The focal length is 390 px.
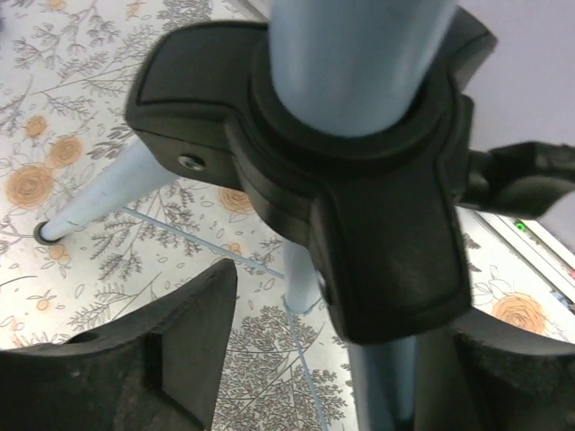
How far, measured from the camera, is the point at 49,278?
12.46 inches

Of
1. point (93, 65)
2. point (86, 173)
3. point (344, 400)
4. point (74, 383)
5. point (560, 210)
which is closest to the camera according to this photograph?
point (74, 383)

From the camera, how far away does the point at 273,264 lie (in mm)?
307

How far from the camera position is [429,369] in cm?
8.6

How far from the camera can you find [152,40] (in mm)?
372

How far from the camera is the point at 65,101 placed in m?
0.360

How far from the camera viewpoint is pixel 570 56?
221 mm

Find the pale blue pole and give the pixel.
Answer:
(346,54)

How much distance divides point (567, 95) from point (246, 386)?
296 millimetres

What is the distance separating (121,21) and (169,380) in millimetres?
396

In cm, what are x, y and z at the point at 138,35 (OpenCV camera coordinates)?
(-14.0, -17.0, 37.4)

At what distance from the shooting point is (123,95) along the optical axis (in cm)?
35.7

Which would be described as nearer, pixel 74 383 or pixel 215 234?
pixel 74 383

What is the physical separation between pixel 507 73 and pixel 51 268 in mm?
375

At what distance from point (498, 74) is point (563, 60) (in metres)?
0.048

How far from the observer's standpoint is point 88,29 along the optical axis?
14.96 inches

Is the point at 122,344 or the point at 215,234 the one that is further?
the point at 215,234

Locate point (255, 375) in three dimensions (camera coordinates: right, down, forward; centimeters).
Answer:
(-2.3, 11.8, 28.6)
